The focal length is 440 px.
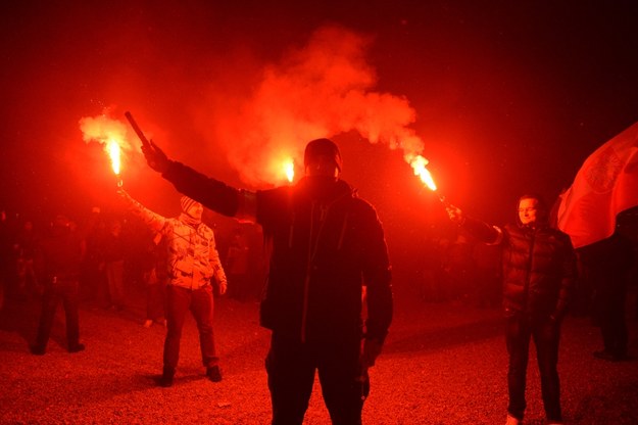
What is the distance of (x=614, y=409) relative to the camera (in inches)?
206

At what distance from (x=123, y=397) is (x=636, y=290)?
11.8 metres

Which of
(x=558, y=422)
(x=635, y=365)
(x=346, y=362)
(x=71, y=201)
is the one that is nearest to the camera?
(x=346, y=362)

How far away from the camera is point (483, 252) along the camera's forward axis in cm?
1258

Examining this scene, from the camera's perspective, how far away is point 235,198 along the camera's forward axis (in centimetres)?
276

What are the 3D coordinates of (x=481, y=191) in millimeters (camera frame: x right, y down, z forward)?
(8142, -1050, 21969)

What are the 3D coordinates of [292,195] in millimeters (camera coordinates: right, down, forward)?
(-174, -111, 2873)

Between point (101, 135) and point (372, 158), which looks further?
point (372, 158)

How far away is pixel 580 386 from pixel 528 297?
8.33 feet

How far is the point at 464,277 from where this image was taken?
13.5m

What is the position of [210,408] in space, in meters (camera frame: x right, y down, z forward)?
(-1.29, 2.33, 5.21)

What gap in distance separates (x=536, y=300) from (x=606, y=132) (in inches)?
699

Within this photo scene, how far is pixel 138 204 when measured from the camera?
18.3 ft

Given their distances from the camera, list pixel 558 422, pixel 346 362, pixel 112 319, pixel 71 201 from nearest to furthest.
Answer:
pixel 346 362
pixel 558 422
pixel 112 319
pixel 71 201

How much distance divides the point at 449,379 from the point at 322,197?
15.8ft

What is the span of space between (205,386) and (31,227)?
9658 millimetres

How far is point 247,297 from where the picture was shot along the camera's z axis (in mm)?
13609

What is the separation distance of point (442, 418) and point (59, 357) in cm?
601

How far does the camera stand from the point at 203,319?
612 centimetres

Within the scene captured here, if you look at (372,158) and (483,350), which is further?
(372,158)

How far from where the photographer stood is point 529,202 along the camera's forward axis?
4.77m

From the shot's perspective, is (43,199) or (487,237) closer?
(487,237)

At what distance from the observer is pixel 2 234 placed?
990 cm
